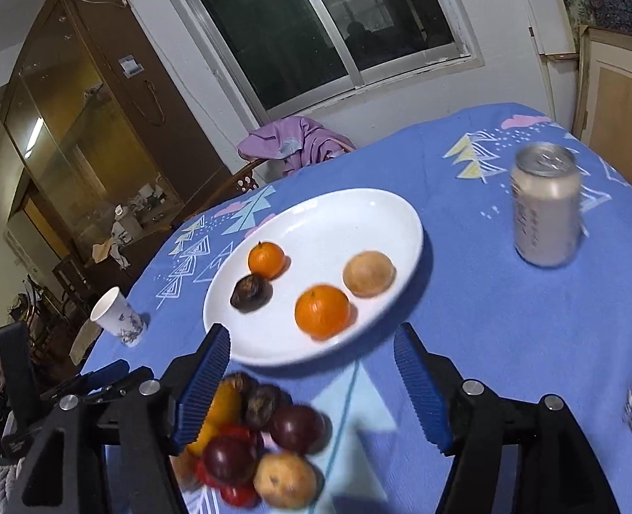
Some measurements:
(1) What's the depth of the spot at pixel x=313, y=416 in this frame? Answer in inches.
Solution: 7.4in
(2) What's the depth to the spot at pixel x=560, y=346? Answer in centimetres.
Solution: 15.3cm
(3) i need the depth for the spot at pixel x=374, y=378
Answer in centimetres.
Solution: 21.7cm
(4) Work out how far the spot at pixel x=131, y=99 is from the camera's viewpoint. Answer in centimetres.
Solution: 98.1cm
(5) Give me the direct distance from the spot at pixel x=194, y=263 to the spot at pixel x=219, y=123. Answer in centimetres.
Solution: 112.5cm
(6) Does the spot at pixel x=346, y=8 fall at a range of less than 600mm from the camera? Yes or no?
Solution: no
